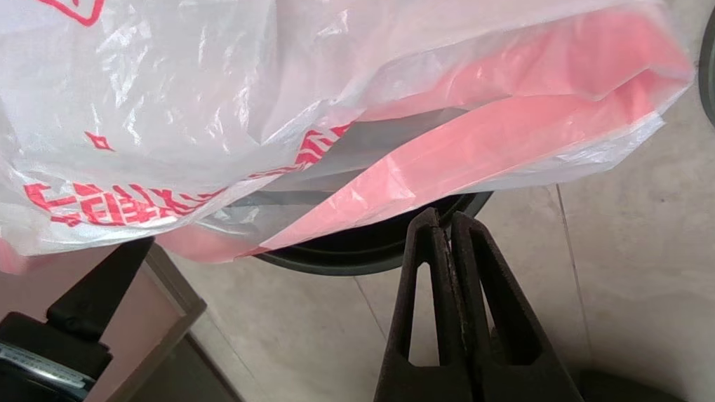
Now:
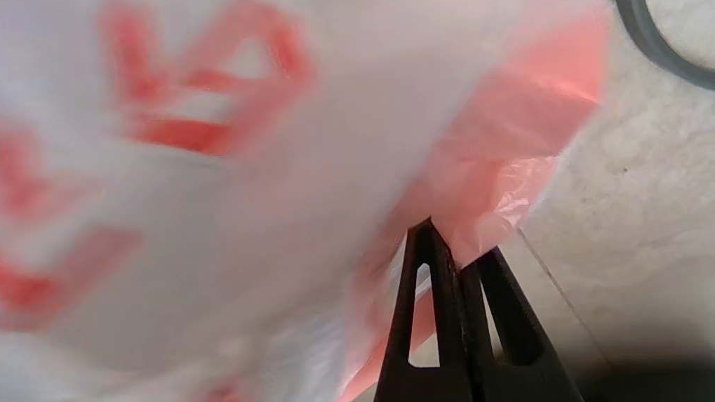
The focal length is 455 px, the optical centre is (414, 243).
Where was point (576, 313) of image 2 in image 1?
[583, 309]
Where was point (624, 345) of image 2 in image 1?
[611, 353]
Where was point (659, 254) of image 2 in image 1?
[666, 281]
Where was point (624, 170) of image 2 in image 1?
[661, 200]
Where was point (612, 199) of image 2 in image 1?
[645, 220]
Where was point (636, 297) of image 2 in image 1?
[635, 313]
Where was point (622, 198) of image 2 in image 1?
[652, 222]
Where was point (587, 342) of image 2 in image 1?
[582, 339]
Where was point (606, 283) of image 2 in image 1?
[616, 291]
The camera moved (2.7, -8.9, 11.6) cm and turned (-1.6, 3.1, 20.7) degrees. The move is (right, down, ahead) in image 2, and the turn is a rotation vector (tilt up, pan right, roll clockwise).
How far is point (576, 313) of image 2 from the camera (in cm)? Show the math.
Match in image 1: (583, 309)
Lens distortion: small
With the camera's turn undone = (583, 309) rotated by (1.6, -3.1, -20.7) degrees = (566, 237)
Parallax in y = 237 - 313 = -76 px
Pixels from centre = 237 - 243 = -6 px
Depth = (focal length · move down - pixels from centre · move ahead) / parallax = (455 · (-8.9) - (-6) · 11.6) / (-76) = (-4049.5 - (-69.6)) / (-76) = -3979.9 / (-76) = 52.4 cm
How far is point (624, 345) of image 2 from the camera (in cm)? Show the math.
Match in image 1: (611, 353)
Lens distortion: small
With the camera's turn undone = (611, 353) rotated by (1.6, -3.1, -20.7) degrees = (605, 267)
Parallax in y = 267 - 345 = -78 px
Pixels from centre = 267 - 243 = 24 px
Depth = (focal length · move down - pixels from centre · move ahead) / parallax = (455 · (-8.9) - 24 · 11.6) / (-78) = (-4049.5 - 278.4) / (-78) = -4327.9 / (-78) = 55.5 cm
